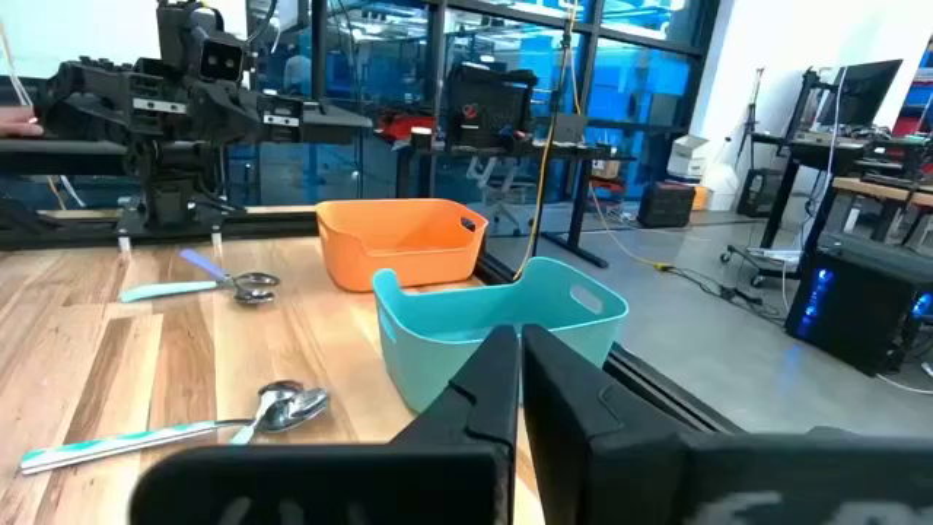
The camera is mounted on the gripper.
The along-axis distance from the fingertips to the teal-and-white striped handle at <44, 458> works out to 5in.
The remaining forward travel before the fingers are even with the teal bin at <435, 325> is 12in.
Relative to the end effector, the teal-and-white striped handle at <44, 458> falls on the left.
